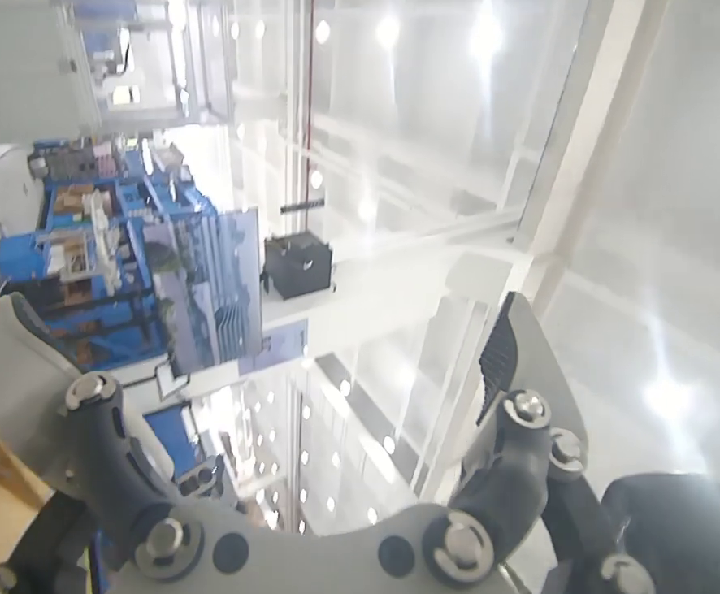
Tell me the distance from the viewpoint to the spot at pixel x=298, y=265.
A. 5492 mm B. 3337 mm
B
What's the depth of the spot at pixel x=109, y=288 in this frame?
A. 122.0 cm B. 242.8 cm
B
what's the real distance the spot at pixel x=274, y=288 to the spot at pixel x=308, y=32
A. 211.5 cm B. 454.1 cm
B
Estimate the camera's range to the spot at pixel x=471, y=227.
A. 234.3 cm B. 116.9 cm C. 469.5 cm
C
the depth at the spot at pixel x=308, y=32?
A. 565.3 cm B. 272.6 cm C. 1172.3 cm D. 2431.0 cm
A
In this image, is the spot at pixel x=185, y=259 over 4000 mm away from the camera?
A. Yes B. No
B
